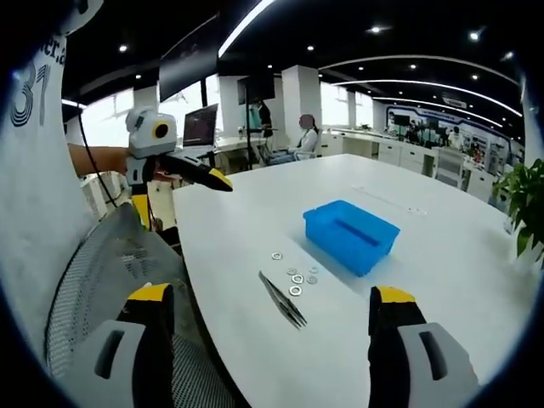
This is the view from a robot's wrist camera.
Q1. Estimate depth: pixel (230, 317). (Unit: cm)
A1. 20.9 cm

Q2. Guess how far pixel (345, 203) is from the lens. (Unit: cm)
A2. 39.1 cm

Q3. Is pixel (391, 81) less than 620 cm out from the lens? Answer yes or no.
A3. yes

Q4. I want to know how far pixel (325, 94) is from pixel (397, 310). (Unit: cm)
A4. 580.6 cm

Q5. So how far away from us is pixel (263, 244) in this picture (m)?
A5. 0.358 m

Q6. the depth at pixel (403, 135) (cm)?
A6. 357.3 cm

